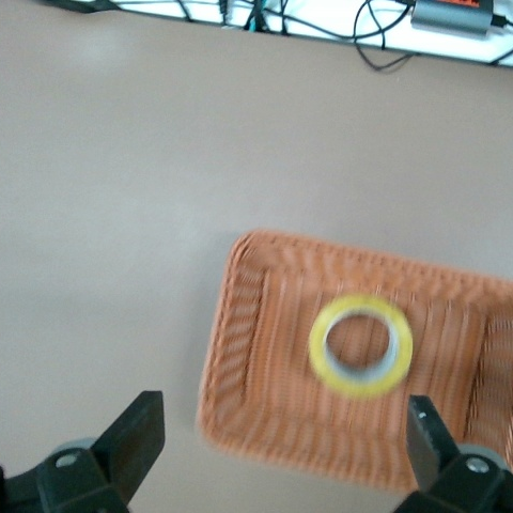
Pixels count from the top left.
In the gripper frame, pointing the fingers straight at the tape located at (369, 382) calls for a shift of 0.074 metres to the right and 0.099 metres down.
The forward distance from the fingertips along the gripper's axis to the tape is 0.292 metres.
